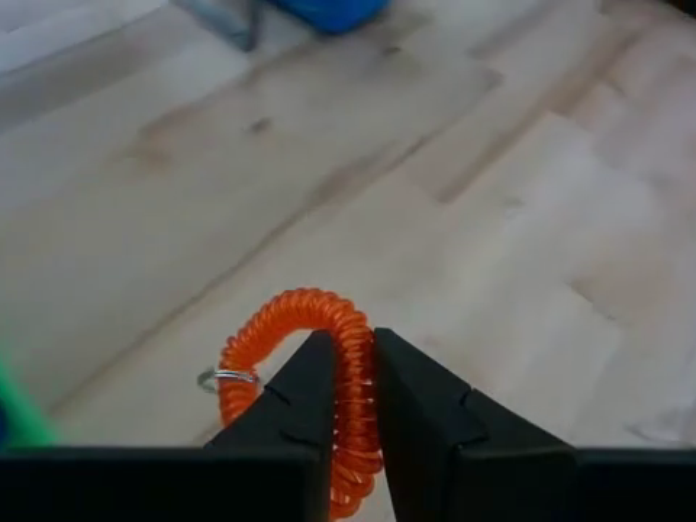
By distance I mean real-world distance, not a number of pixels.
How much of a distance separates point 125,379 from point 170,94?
7.67 inches

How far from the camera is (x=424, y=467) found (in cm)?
7.0

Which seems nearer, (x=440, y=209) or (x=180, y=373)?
(x=180, y=373)

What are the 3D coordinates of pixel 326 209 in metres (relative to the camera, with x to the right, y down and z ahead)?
(-0.014, -0.031, 0.288)

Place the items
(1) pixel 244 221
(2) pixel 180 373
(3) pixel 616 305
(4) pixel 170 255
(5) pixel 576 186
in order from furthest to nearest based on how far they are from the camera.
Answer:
1. (5) pixel 576 186
2. (3) pixel 616 305
3. (1) pixel 244 221
4. (4) pixel 170 255
5. (2) pixel 180 373

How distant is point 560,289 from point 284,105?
218 millimetres

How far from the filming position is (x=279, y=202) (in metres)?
0.283

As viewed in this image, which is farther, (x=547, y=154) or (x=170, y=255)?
(x=547, y=154)

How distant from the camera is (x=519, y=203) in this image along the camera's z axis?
0.327 meters

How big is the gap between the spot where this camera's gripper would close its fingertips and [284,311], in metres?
0.018

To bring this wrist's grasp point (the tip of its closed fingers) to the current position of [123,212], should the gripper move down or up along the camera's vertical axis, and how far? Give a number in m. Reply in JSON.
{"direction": "up", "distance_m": 0.047}

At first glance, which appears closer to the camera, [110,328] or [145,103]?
[110,328]

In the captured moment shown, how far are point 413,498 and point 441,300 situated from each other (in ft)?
0.662

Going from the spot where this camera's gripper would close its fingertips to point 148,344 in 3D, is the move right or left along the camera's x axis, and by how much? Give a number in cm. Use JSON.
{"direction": "left", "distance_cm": 9.8}

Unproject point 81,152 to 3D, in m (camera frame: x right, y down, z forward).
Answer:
(-0.159, -0.064, 0.267)

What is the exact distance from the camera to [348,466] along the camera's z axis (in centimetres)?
8.9

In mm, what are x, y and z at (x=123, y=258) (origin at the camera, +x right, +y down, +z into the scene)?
(-119, -1, 240)

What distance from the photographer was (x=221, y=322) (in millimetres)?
233

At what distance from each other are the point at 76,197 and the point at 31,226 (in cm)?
2.8

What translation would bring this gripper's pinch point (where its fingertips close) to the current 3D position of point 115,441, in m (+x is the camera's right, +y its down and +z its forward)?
(-0.103, 0.058, 0.085)

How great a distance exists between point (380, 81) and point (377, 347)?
1.021ft

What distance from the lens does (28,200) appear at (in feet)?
0.799

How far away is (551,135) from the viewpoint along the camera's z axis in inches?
14.67

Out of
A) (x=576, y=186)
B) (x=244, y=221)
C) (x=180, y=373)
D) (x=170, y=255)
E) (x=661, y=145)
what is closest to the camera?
(x=180, y=373)

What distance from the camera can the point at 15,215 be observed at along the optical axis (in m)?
0.237

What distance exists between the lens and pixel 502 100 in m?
0.384

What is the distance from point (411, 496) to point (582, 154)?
0.356 m
